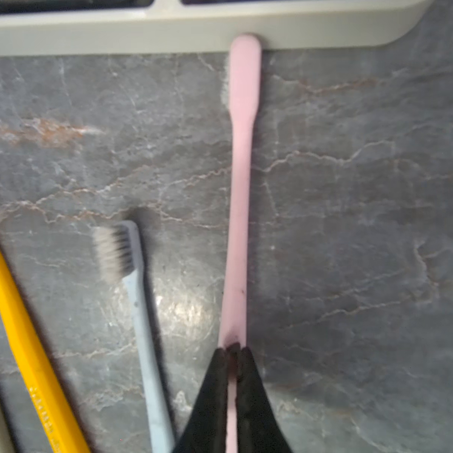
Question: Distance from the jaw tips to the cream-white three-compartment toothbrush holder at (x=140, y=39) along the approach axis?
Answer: around 3.9 cm

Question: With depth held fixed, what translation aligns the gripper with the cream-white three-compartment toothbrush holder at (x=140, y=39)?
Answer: left 3.1 cm / up 10.1 cm

